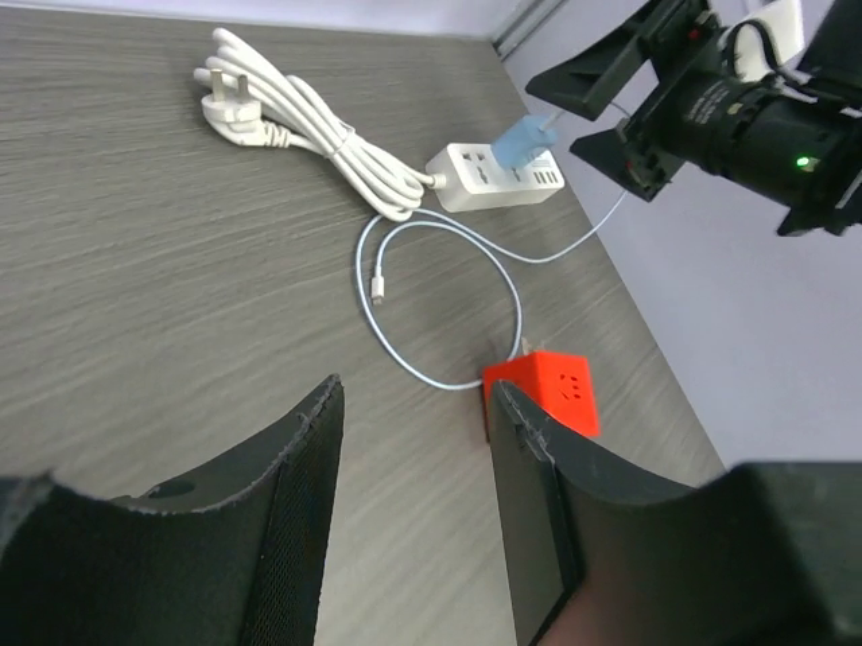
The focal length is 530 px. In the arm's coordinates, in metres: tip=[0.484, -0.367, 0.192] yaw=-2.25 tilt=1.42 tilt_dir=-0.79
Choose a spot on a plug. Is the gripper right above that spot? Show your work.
Plug: at (232, 113)
Where the gripper would land: (227, 494)
Gap right in the image ≈ -0.049 m
Gap up in the image ≈ 0.216 m
Image right, in the arm's axes = (cos(yaw), sin(yaw)) = (cos(-2.25), sin(-2.25)) = (-0.628, -0.778)
Image up, in the arm's axes = (-sin(yaw), cos(yaw)) = (0.778, -0.628)
Move = gap right × image right + gap up × image up = -0.049 × (-0.628, -0.778) + 0.216 × (0.778, -0.628) = (0.199, -0.098) m
Target = tip + move = (0.484, -0.367) + (0.199, -0.098) = (0.683, -0.465) m
Distance to move = √(0.199² + (-0.098)²) = 0.222 m
Lined up (within 0.02 m)? 0.222 ≥ 0.02, so no
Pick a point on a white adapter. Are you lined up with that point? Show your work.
White adapter: at (480, 182)
Where the gripper would land: (227, 494)
Gap right in the image ≈ 0.152 m
Gap up in the image ≈ 0.270 m
Image right, in the arm's axes = (cos(yaw), sin(yaw)) = (cos(-2.25), sin(-2.25)) = (-0.628, -0.778)
Image up, in the arm's axes = (-sin(yaw), cos(yaw)) = (0.778, -0.628)
Move = gap right × image right + gap up × image up = 0.152 × (-0.628, -0.778) + 0.270 × (0.778, -0.628) = (0.115, -0.288) m
Target = tip + move = (0.484, -0.367) + (0.115, -0.288) = (0.599, -0.655) m
Distance to move = √(0.115² + (-0.288)²) = 0.310 m
Lined up (within 0.02 m)? 0.310 ≥ 0.02, so no
